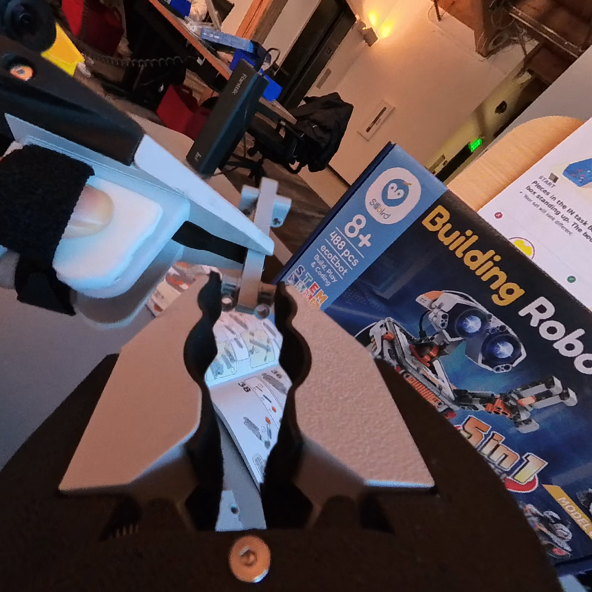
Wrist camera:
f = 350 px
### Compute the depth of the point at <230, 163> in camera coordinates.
301.1 cm

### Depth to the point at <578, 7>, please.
497.2 cm

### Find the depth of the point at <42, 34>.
16.4 cm

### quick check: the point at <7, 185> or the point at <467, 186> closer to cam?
The point at <7, 185>

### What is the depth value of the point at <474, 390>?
28.4 cm

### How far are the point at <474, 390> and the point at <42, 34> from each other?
34.8 cm

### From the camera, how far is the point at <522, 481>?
27.0 cm

